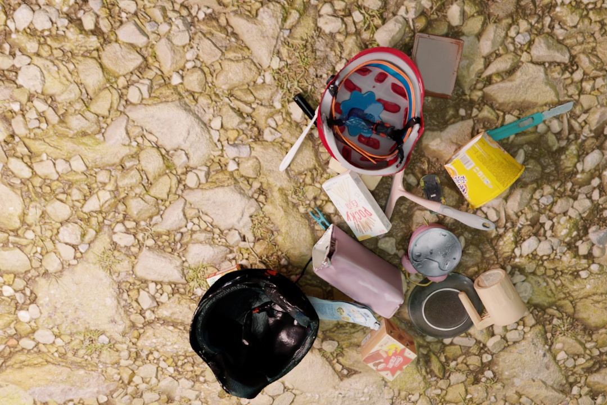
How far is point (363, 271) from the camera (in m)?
1.070
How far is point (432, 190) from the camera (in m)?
1.107
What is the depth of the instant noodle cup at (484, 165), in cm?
106.4
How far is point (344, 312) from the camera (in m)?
1.127
